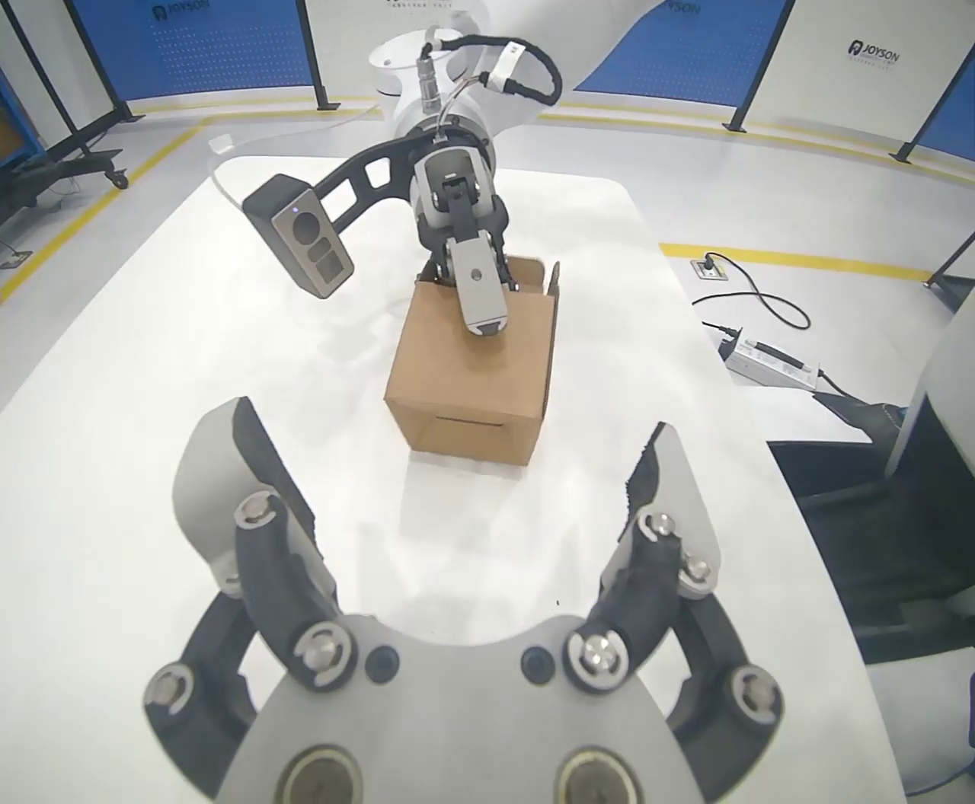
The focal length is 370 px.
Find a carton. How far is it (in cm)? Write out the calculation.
Location: (473, 368)
Edge pixels: (399, 343), (552, 366)
Size in the image = sqrt((552 - 399)^2 + (366 - 343)^2) = 155 px
True size ≈ 8.3 cm
Distance = focal length * true size / size in the image = 370 * 8.3 / 155 = 19.8 cm
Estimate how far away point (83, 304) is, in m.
1.238
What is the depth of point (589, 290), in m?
0.375
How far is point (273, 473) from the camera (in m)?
0.088
